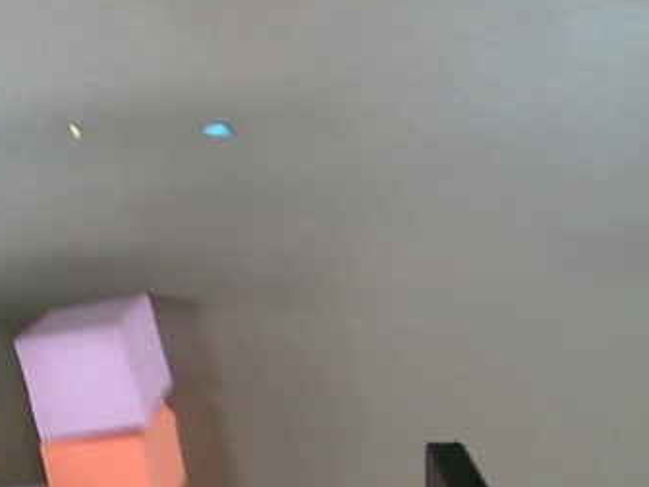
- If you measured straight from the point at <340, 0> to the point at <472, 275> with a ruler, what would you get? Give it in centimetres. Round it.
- 17 centimetres.
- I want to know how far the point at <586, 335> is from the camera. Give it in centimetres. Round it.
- 45 centimetres.
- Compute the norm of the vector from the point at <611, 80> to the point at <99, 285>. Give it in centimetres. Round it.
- 32 centimetres.
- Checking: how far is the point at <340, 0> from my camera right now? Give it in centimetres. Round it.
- 41 centimetres.
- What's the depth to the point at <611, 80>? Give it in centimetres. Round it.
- 42 centimetres.
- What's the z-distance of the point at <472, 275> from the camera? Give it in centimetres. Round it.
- 44 centimetres.
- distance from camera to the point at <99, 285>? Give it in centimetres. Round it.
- 46 centimetres.
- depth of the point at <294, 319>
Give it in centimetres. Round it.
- 45 centimetres.
